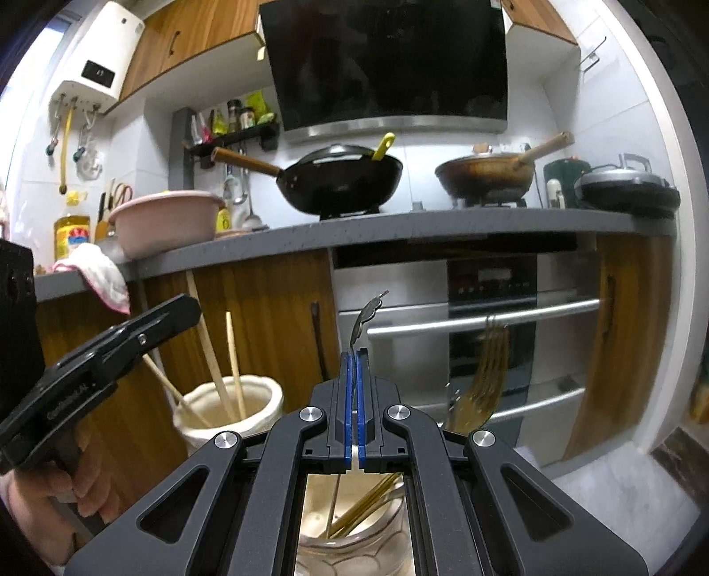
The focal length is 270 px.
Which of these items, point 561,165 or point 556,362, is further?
point 561,165

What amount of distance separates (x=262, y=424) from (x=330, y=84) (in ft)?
3.432

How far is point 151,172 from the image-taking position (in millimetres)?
821

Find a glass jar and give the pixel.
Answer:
(355,545)

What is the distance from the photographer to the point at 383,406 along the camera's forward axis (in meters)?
0.086

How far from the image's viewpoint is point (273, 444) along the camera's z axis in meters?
0.066

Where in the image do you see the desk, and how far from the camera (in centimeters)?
(399,231), 42.6 centimeters

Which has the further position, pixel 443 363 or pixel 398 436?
pixel 443 363

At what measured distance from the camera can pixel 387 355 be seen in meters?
0.491

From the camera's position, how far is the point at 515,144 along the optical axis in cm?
88.9

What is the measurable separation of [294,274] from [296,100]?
0.762 metres

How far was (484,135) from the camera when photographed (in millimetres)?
903

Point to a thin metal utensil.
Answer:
(366,317)

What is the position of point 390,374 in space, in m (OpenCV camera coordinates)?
(0.067, 0.153, 0.499)

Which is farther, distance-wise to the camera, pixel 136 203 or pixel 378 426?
pixel 136 203

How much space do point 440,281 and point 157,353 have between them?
0.671 m

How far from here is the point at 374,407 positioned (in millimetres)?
85

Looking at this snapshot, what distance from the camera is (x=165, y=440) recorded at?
19.63 inches

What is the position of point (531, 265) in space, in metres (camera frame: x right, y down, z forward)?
(0.338, -0.052, 0.442)

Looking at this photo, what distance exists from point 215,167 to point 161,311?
1.159 m
